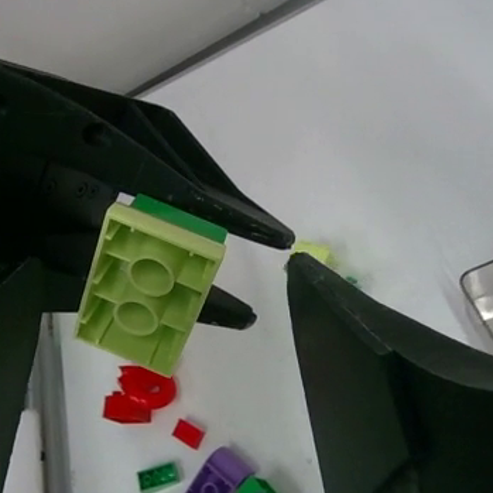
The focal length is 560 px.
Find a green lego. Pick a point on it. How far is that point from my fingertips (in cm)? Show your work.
Where the fingertips would meet: at (165, 266), depth ≈ 14.9 cm
Green lego: at (151, 274), depth ≈ 15.6 cm
Forward = object depth - fingertip depth = 15.6 - 14.9 = 0.7 cm
Right of the fingertips ≈ -0.4 cm
Down from the fingertips ≈ 0.3 cm
Total distance = √(forward² + right² + down²) = √(0.7² + (-0.4)² + 0.3²) = 0.9 cm
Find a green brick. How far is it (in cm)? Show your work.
Location: (156, 479)
Edge pixels: (139, 484), (178, 473)
Size in the image = √((178 - 139)² + (484 - 473)²) = 41 px
Real size ≈ 3.3 cm
Depth = focal length · real size / size in the image = 560 · 3.3 / 41 = 45.1 cm
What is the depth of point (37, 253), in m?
0.19
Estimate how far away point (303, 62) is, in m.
0.62
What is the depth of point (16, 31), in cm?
69.4
